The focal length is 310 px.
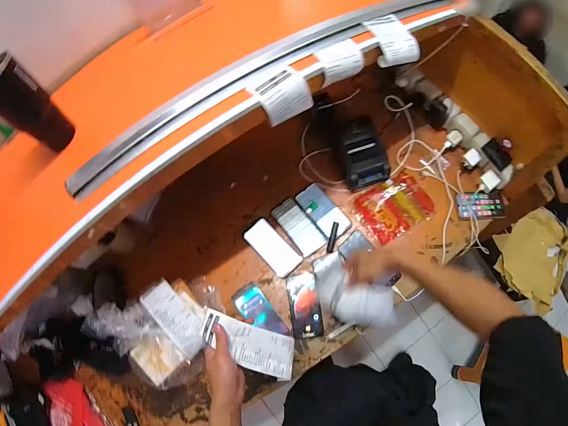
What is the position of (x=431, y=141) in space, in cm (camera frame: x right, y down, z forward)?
(44.5, -22.2, 85.6)

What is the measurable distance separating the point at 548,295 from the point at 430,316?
634 mm

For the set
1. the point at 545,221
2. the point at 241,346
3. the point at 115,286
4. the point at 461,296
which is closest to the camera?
the point at 461,296

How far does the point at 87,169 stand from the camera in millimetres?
427

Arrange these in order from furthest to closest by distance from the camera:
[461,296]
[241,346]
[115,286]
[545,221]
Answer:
[545,221]
[115,286]
[241,346]
[461,296]

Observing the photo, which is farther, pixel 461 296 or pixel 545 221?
pixel 545 221

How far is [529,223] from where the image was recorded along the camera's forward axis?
39.88 inches

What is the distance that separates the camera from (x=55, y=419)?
24.87 inches

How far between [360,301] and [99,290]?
70.8cm

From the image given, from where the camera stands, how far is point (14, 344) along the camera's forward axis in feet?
1.743

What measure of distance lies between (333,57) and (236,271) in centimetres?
55.5

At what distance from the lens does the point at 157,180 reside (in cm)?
44.9

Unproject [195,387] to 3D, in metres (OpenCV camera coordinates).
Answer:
(-0.234, 0.456, 0.707)

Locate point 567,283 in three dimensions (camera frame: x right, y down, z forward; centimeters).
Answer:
(178.2, 38.1, 130.9)

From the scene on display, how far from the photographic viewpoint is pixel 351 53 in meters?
0.472

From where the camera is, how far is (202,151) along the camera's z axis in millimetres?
466

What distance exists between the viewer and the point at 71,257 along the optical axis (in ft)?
1.448

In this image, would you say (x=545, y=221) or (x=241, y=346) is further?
(x=545, y=221)

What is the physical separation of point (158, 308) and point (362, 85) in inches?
33.72

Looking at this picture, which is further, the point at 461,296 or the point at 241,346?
the point at 241,346

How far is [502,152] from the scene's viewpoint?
72.0cm

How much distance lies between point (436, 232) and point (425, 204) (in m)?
0.081

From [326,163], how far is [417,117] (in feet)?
1.104
